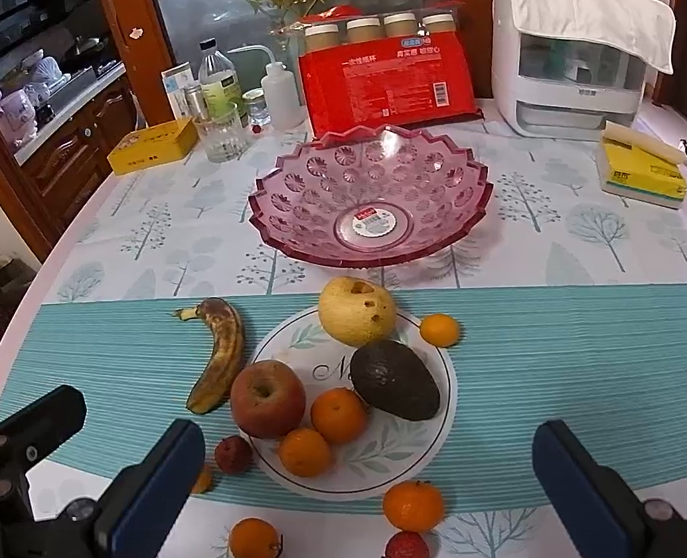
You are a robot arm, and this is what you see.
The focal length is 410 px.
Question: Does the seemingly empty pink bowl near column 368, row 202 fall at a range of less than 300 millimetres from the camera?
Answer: No

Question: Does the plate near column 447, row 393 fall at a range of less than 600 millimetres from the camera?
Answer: Yes

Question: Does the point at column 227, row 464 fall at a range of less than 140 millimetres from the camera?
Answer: No

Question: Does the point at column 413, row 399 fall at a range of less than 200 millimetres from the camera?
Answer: No

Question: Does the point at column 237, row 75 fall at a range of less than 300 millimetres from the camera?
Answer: No

